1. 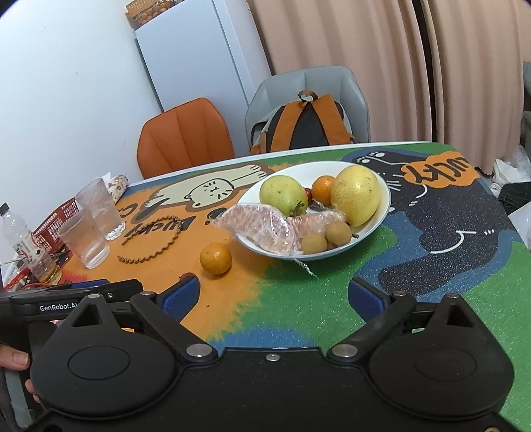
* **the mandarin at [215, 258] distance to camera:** 28.4 cm
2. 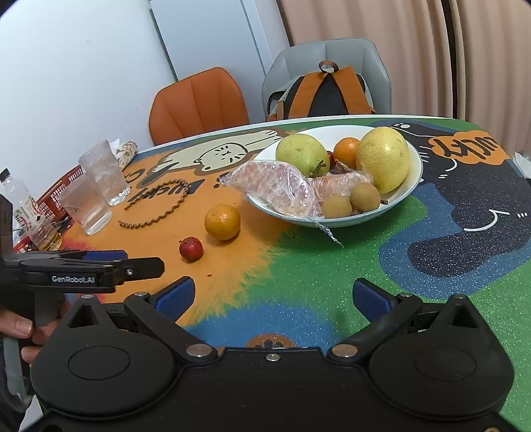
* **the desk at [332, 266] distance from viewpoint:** 21.1 cm
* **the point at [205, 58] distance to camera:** 99.2 cm
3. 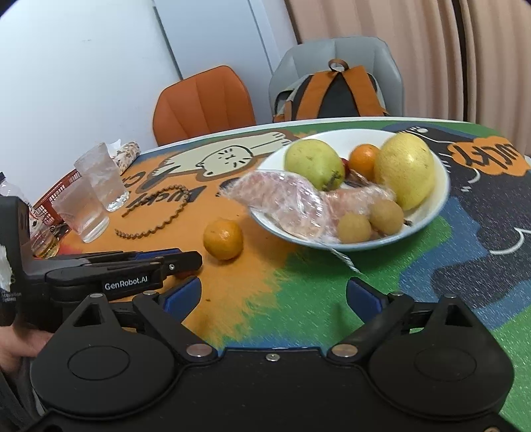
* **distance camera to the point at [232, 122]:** 104.0 cm
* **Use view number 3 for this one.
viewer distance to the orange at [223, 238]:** 22.2 cm
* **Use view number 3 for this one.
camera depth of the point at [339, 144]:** 30.2 cm
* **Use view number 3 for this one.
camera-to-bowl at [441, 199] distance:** 16.7 cm
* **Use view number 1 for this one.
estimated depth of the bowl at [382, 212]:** 25.8 cm
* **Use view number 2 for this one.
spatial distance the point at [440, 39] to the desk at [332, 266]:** 151.8 cm
